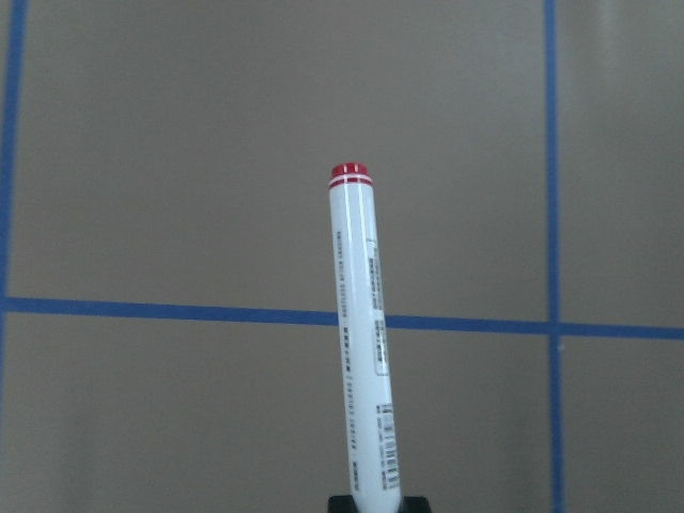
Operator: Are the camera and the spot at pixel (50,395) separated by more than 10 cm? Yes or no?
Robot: yes
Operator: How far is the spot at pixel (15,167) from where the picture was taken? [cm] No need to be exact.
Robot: The depth of the spot at pixel (15,167) is 34 cm.
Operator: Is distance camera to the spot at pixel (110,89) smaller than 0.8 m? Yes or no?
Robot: yes
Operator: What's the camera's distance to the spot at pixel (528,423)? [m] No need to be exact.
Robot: From the viewpoint of this photo, the spot at pixel (528,423) is 0.39 m away.
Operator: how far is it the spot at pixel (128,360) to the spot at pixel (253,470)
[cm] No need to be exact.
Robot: The distance from the spot at pixel (128,360) to the spot at pixel (253,470) is 12 cm.
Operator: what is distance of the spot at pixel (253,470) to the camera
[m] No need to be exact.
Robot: In this image, the depth of the spot at pixel (253,470) is roughly 0.35 m.
